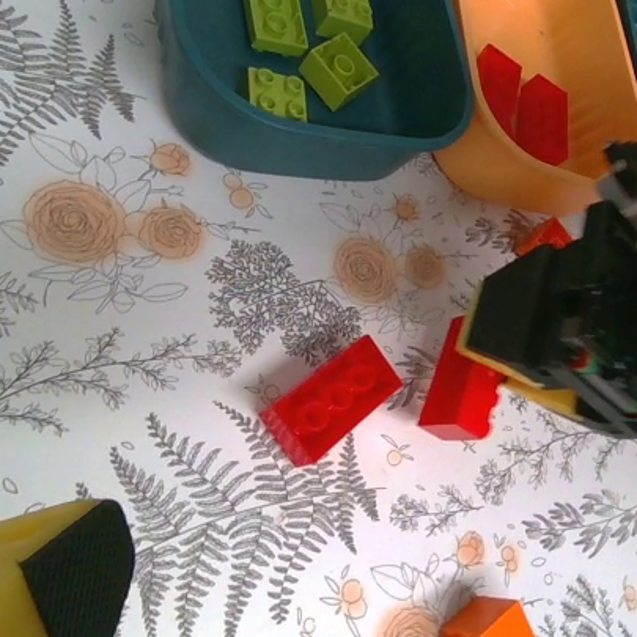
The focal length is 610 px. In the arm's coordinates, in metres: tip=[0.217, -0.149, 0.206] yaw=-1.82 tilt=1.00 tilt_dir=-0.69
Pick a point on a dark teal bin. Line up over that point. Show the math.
Dark teal bin: at (414, 110)
Where the gripper would land: (145, 552)
Offset right in the picture ≈ 0.111 m
Offset up in the picture ≈ 0.247 m
Picture right, in the arm's axes = (cos(yaw), sin(yaw)) = (cos(-1.82), sin(-1.82)) = (-0.247, -0.969)
Picture up, in the arm's axes = (-sin(yaw), cos(yaw)) = (0.969, -0.247)
Move = offset right × picture right + offset up × picture up = 0.111 × (-0.247, -0.969) + 0.247 × (0.969, -0.247) = (0.212, -0.169) m
Goal = tip + move = (0.217, -0.149) + (0.212, -0.169) = (0.429, -0.318) m
Distance to move = √(0.212² + (-0.169)²) = 0.271 m
Already lined up (within 0.02 m)? 0.271 ≥ 0.02, so no
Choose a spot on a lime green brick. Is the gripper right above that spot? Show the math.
Lime green brick: at (277, 32)
Where the gripper would land: (145, 552)
Offset right in the picture ≈ 0.025 m
Offset up in the picture ≈ 0.271 m
Picture right, in the arm's axes = (cos(yaw), sin(yaw)) = (cos(-1.82), sin(-1.82)) = (-0.247, -0.969)
Picture up, in the arm's axes = (-sin(yaw), cos(yaw)) = (0.969, -0.247)
Move = offset right × picture right + offset up × picture up = 0.025 × (-0.247, -0.969) + 0.271 × (0.969, -0.247) = (0.256, -0.091) m
Goal = tip + move = (0.217, -0.149) + (0.256, -0.091) = (0.473, -0.240) m
Distance to move = √(0.256² + (-0.091)²) = 0.272 m
Lined up (within 0.02 m)? 0.272 ≥ 0.02, so no
